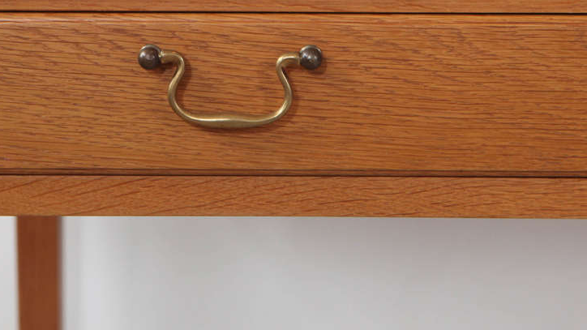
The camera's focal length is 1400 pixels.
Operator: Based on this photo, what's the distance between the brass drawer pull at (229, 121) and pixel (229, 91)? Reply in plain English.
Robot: It comes to 0.018 m.
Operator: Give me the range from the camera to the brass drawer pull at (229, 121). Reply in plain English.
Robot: Depth: 0.787 m.
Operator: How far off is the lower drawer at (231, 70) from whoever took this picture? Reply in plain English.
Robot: Its depth is about 0.790 m.
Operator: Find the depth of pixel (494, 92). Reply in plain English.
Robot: The depth is 0.783 m.
